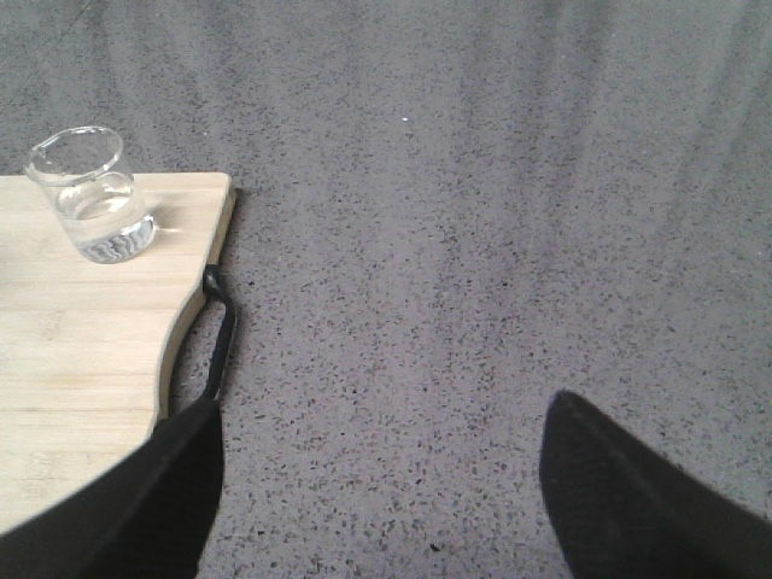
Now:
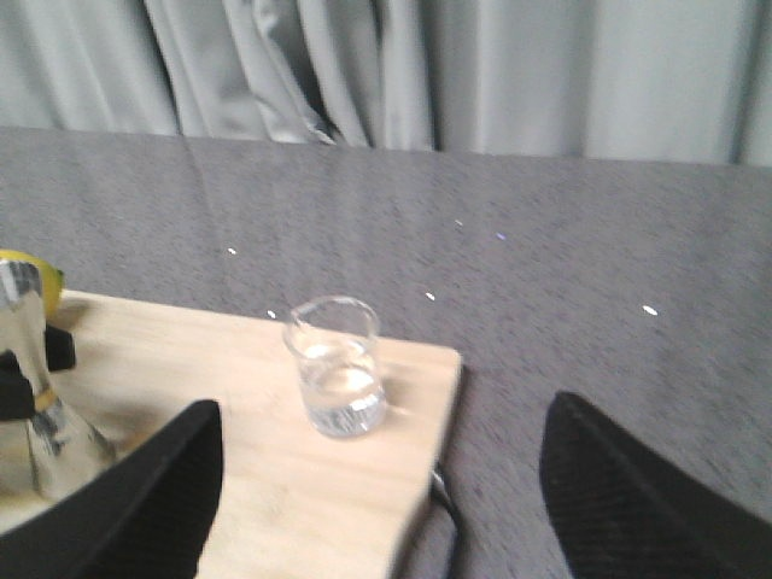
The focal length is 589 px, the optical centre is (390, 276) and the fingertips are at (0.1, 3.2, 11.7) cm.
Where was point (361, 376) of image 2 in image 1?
[123, 202]
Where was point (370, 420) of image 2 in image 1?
[141, 242]
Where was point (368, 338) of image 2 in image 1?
[118, 160]
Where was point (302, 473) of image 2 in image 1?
[76, 296]
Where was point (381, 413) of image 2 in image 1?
[152, 235]
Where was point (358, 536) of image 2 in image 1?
[135, 331]
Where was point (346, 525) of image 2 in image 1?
[123, 325]
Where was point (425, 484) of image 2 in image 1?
[196, 281]
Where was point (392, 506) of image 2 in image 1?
[166, 303]
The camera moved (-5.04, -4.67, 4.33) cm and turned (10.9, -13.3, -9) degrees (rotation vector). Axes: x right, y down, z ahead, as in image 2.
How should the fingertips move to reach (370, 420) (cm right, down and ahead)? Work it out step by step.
In image 1: (141, 242)
Lens distortion: small
Without the rotation = (141, 242) rotated by (-10.9, 13.3, 9) degrees = (289, 327)
Parallax in y = 327 - 420 = -93 px
Pixels from centre = 327 - 276 = 51 px
Depth = (focal length * move down - pixels from centre * move ahead) / parallax = (589 * (-4.67) - 51 * 4.33) / (-93) = (-2750.63 - 220.83) / (-93) = -2971.46 / (-93) = 32.0 cm
Right of the camera = (x - centre x) * depth / focal length = (370 - 390) * 32.0 / 589 = -1.1 cm
Down from the camera = (y - centre y) * depth / focal length = (420 - 276) * 32.0 / 589 = 7.8 cm
From the fingertips = (right, down, depth) - fingertips = (-1.1, 7.8, 32.0) - (0.1, 3.2, 11.7) = (-1.2, 4.6, 20.3) cm
Would closing now pinch that exact spot? no
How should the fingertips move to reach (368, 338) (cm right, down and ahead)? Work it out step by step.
In image 1: (118, 160)
Lens distortion: small
Without the rotation = (118, 160) rotated by (-10.9, 13.3, 9) degrees = (285, 251)
Parallax in y = 251 - 338 = -87 px
Pixels from centre = 251 - 276 = -25 px
Depth = (focal length * move down - pixels from centre * move ahead) / parallax = (589 * (-4.67) - (-25) * 4.33) / (-87) = (-2750.63 - (-108.25)) / (-87) = -2642.38 / (-87) = 30.4 cm
Right of the camera = (x - centre x) * depth / focal length = (368 - 390) * 30.4 / 589 = -1.1 cm
Down from the camera = (y - centre y) * depth / focal length = (338 - 276) * 30.4 / 589 = 3.2 cm
From the fingertips = (right, down, depth) - fingertips = (-1.1, 3.2, 30.4) - (0.1, 3.2, 11.7) = (-1.2, 0.0, 18.7) cm
Would closing now pinch that exact spot? no
